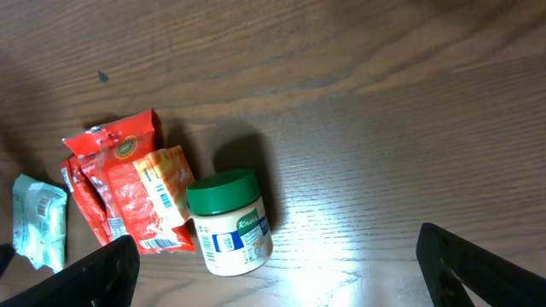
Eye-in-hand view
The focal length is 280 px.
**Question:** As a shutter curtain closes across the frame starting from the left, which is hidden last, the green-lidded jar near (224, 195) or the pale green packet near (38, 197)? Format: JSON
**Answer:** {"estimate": "the green-lidded jar"}

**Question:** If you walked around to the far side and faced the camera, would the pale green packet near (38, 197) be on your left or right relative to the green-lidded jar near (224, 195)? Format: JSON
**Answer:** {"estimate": "right"}

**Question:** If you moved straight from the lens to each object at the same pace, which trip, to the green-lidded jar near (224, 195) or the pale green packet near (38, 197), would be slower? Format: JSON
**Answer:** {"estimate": "the pale green packet"}

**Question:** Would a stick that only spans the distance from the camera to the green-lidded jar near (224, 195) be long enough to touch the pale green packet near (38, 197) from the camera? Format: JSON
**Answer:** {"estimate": "no"}

